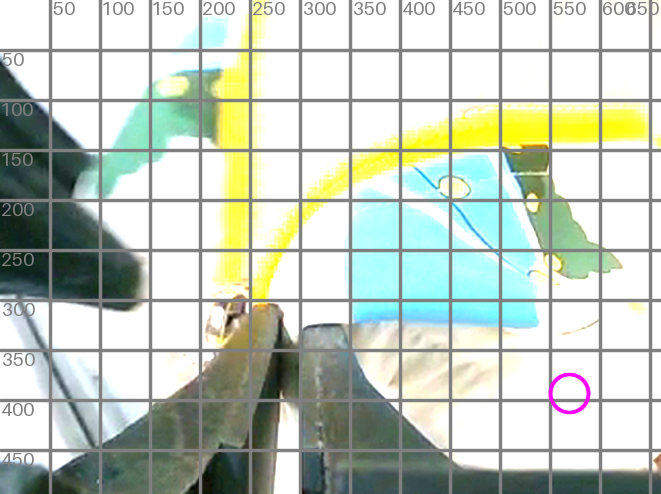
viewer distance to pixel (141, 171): 0.155 m
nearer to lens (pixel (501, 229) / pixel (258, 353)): Pixel (258, 353)
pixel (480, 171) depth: 0.146 m
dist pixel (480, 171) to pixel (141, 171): 0.064 m
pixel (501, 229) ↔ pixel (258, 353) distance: 0.053 m
